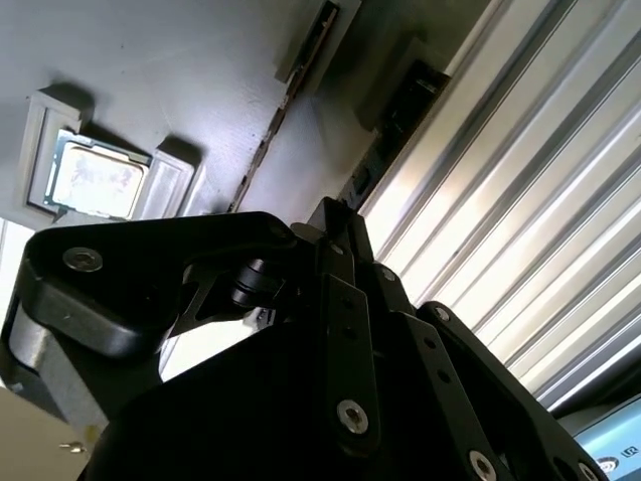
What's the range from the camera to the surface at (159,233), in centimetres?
8.6

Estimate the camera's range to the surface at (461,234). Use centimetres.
20.6

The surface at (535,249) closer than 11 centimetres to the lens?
no

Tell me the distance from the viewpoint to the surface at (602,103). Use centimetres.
17.4

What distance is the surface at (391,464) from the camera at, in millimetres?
63

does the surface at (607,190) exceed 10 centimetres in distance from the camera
yes

